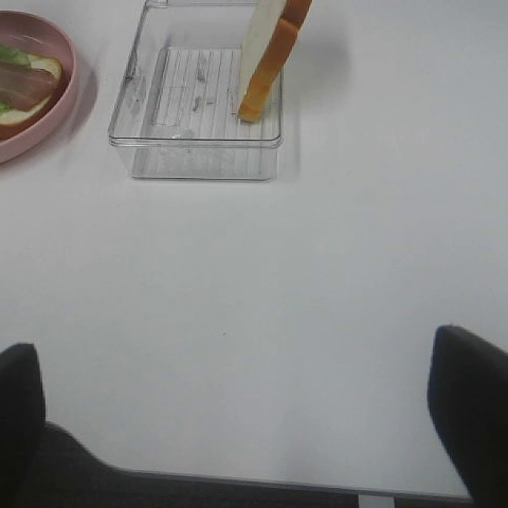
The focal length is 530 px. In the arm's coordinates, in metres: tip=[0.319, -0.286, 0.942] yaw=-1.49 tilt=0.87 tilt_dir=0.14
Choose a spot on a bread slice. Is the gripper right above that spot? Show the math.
Bread slice: at (276, 21)
Spot straight below the gripper: (239, 466)
Offset right in the image ≈ 0.033 m
Offset up in the image ≈ 0.290 m
Image right, in the arm's axes = (cos(yaw), sin(yaw)) = (cos(-1.49), sin(-1.49)) = (0.081, -0.997)
Image up, in the arm's axes = (-sin(yaw), cos(yaw)) = (0.997, 0.081)
Move = offset right × image right + offset up × image up = 0.033 × (0.081, -0.997) + 0.290 × (0.997, 0.081) = (0.292, -0.009) m
New position = tip + move = (0.319, -0.286) + (0.292, -0.009) = (0.611, -0.295) m
Length of the move = √(0.292² + (-0.009)²) = 0.292 m
Lined up (within 0.02 m)? 0.292 ≥ 0.02, so no
